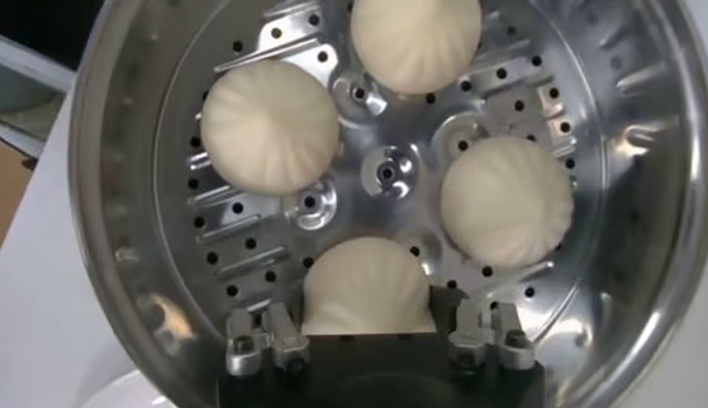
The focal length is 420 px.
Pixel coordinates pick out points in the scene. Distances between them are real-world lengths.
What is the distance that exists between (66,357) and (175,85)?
1.012ft

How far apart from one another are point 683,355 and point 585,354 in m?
0.308

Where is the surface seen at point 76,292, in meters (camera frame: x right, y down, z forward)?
(-0.261, 0.083, 0.391)

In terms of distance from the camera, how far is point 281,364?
0.143 meters

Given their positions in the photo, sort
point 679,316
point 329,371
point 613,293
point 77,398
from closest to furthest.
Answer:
point 329,371
point 679,316
point 613,293
point 77,398

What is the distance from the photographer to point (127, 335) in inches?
7.16

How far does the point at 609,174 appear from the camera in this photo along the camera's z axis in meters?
0.241

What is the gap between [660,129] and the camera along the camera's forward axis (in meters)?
0.215

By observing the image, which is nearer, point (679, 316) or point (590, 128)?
point (679, 316)

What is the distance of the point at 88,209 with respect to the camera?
0.608ft

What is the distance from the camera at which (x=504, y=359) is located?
14.5 centimetres

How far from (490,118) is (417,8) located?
0.257ft

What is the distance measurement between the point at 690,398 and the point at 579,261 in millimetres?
327

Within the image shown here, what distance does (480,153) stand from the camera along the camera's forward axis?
0.225m

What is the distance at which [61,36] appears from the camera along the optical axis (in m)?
0.807

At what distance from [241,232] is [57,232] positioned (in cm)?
25.3

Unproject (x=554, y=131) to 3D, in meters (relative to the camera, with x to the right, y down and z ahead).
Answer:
(0.119, -0.043, 0.247)

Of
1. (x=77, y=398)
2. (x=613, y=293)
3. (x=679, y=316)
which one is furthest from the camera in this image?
(x=77, y=398)

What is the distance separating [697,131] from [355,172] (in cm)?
17.4

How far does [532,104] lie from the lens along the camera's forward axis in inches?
9.76

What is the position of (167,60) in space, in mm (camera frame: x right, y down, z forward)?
(-105, -81, 235)

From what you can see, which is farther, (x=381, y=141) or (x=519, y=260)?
(x=381, y=141)
